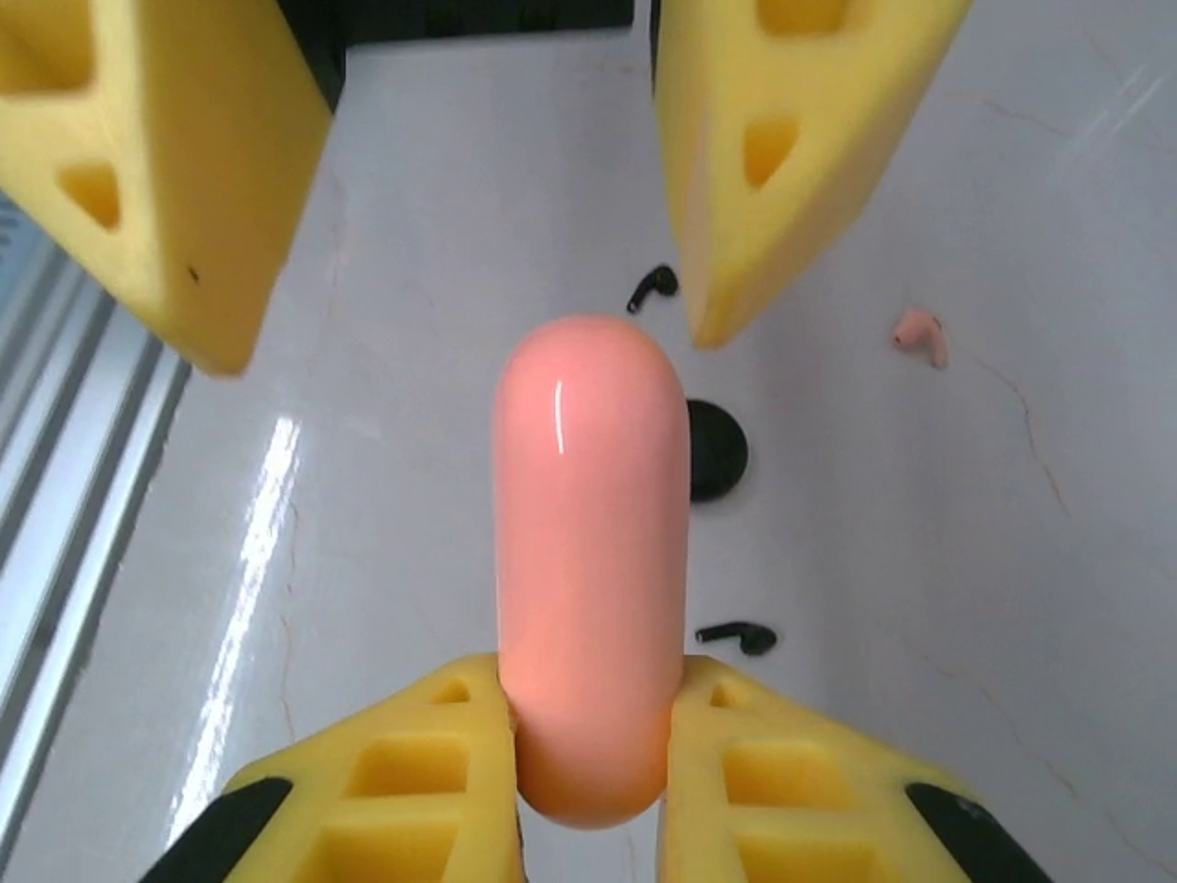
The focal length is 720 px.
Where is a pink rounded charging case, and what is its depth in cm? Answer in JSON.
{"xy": [591, 405], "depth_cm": 6.6}
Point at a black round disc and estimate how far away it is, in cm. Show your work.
Position in the image: (718, 436)
Edge pixels: (717, 406), (719, 496)
Size in pixels = √((719 - 717)² + (496 - 406)²) = 90 px
Actual size ≈ 4.1 cm
Depth = focal length · actual size / size in pixels = 720 · 4.1 / 90 = 32.8 cm
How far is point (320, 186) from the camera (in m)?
0.39
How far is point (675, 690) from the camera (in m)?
0.08
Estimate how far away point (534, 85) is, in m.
0.44
